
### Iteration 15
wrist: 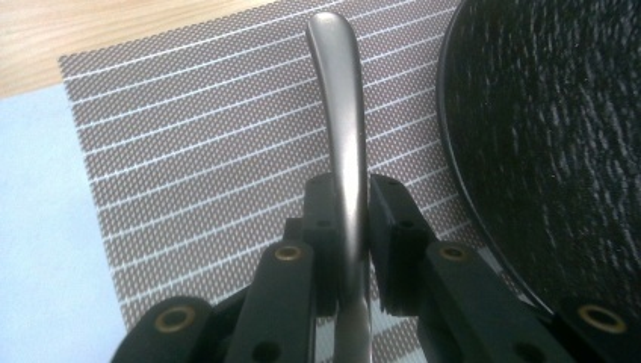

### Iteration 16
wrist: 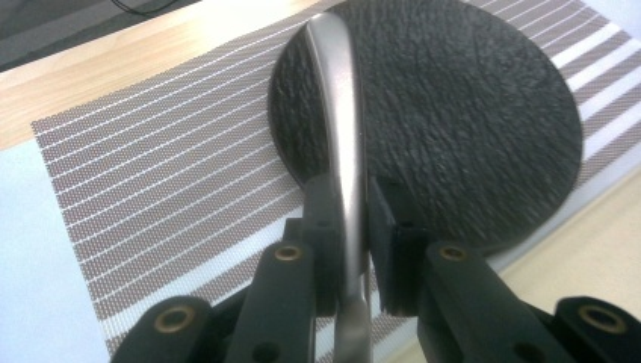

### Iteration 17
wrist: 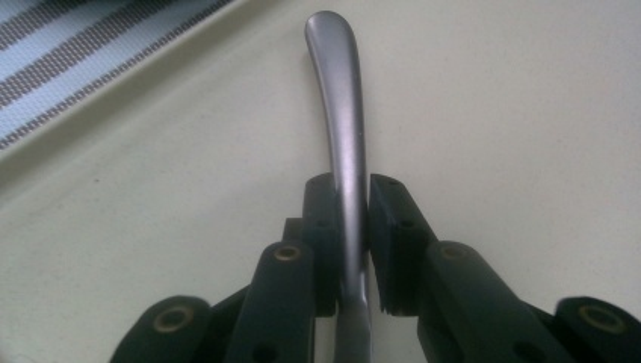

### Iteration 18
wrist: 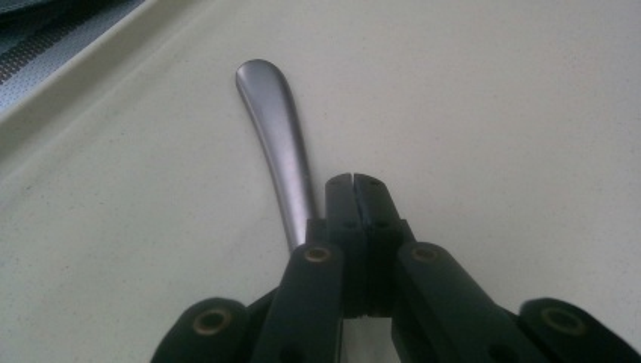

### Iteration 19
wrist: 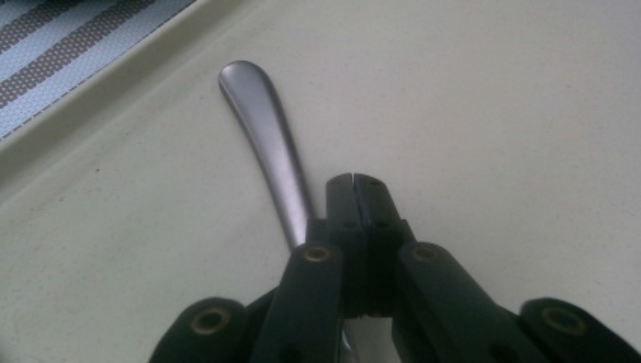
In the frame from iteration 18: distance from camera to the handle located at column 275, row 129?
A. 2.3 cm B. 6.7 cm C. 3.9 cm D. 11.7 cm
D

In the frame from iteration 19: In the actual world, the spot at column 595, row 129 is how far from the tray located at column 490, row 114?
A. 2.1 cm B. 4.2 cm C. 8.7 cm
B

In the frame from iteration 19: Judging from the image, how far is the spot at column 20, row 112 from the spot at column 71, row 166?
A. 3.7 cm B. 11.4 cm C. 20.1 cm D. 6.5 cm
A

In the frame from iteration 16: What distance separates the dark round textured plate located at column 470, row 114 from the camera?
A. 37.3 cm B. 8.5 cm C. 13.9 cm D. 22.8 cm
D

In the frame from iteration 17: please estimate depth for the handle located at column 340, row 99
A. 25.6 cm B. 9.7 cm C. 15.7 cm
B

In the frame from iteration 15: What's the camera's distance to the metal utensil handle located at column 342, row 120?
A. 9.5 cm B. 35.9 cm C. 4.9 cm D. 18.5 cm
A

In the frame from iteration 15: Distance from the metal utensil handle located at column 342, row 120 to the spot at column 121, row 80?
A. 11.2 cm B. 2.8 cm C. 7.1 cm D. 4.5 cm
A

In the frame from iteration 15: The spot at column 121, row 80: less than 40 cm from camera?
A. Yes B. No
A

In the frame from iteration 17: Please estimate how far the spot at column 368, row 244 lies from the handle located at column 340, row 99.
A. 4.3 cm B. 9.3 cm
A

